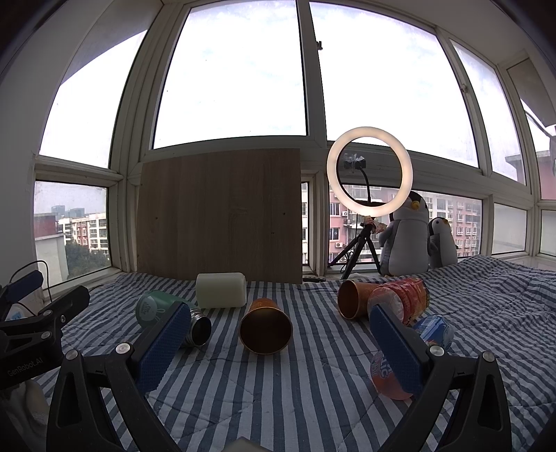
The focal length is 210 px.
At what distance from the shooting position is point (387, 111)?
0.650 m

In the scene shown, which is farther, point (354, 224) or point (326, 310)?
point (354, 224)

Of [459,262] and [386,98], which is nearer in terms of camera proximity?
[459,262]

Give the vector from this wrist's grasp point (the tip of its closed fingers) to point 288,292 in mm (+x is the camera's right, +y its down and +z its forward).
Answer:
(23, 88, 376)

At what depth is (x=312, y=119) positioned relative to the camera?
62.9 centimetres

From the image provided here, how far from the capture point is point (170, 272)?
609 millimetres

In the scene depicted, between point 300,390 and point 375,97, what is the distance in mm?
932

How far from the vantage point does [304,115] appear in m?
0.648

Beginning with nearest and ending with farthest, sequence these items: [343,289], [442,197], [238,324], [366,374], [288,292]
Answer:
[366,374], [238,324], [343,289], [288,292], [442,197]

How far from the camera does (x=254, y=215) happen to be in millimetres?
605

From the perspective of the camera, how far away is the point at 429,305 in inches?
14.12

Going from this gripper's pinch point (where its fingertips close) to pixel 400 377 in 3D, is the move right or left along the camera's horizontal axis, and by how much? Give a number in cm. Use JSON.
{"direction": "right", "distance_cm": 5.0}

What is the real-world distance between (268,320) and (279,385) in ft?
0.341

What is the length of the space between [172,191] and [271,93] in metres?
0.488

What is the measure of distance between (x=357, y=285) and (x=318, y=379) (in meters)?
0.189

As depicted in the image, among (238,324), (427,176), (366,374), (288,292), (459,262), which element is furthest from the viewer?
(427,176)

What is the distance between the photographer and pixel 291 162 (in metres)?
0.606

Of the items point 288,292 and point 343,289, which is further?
point 288,292

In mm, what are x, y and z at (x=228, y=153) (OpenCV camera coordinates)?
(-154, -268, 609)

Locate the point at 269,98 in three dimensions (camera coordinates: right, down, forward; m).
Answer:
(-0.031, -0.507, 0.641)

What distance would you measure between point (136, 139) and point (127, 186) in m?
0.189

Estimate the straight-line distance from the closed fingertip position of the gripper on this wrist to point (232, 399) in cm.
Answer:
14.9

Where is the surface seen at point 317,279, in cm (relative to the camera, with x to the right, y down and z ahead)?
(11.6, 11.2, 62.3)

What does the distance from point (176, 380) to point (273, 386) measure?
11.7cm

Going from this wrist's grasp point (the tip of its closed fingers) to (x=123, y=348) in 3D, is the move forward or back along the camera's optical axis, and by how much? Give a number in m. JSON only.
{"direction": "back", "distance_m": 0.069}

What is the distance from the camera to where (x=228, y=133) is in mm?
660

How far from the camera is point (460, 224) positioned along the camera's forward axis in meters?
0.724
